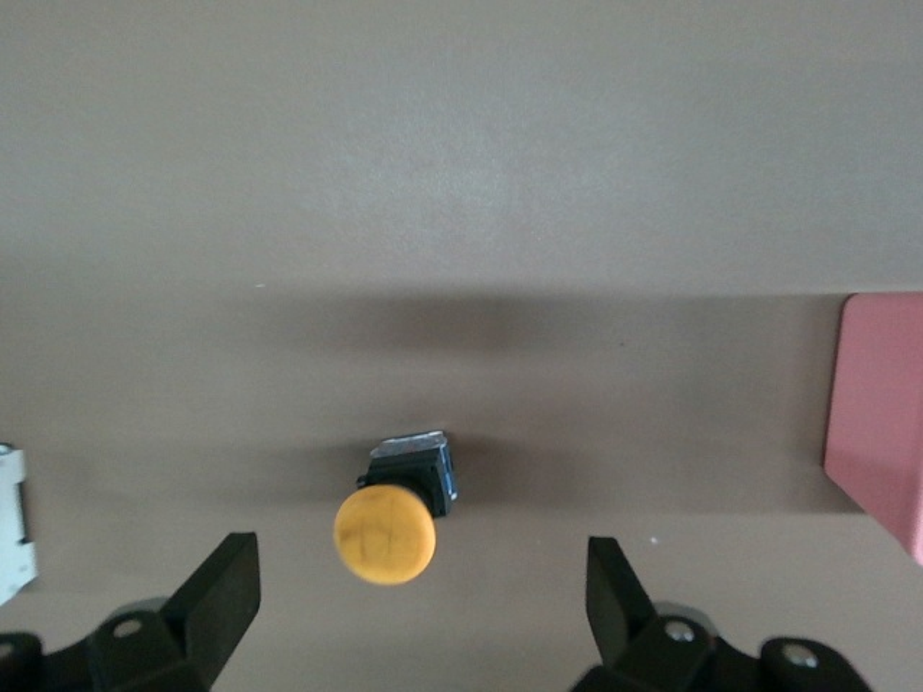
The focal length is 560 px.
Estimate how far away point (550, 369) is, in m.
0.277
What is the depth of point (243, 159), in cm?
26.1
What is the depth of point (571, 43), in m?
0.251
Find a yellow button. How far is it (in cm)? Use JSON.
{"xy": [382, 525], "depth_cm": 20.7}
